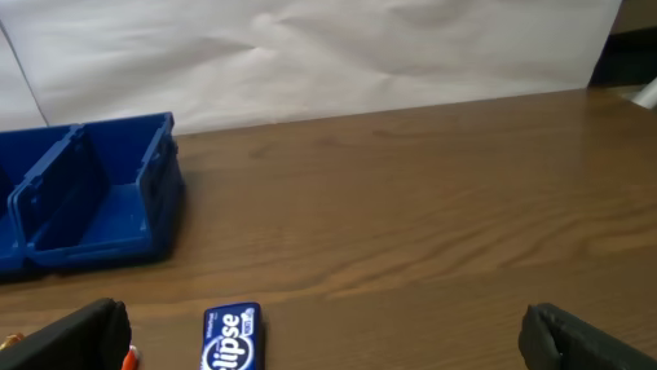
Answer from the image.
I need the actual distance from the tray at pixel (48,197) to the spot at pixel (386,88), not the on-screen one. About 43.6 cm.
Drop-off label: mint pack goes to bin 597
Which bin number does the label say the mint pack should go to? Bin 597
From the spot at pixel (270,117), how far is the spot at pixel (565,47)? Around 44.7 cm, point to point.
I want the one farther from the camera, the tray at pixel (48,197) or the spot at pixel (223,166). The spot at pixel (223,166) sits farther back.
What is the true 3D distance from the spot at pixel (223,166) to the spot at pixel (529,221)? Close to 34.5 cm.
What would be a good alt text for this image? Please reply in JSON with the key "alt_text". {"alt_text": "Blue Eclipse pack and blue open bins on a wooden table, seen between dark gripper fingers"}
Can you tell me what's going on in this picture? A gripper's two dark fingers reach in over a brown wooden table holding a blue Eclipse pack, blue open bins and a couple of partly hidden small items, with a white sheet behind.
